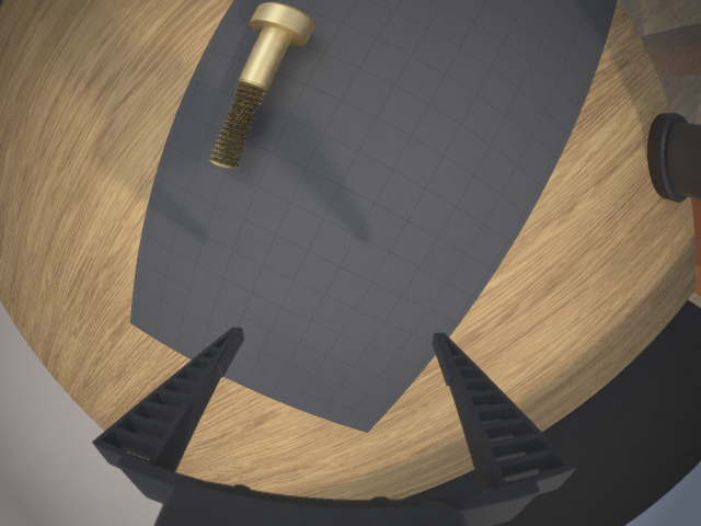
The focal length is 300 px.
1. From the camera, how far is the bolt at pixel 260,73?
140 mm.
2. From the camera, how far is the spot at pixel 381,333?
228 mm.
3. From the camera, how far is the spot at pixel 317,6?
145 mm.
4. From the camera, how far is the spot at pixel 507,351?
236 mm.
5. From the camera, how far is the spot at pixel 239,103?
147 mm.
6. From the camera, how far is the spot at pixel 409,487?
320 mm.
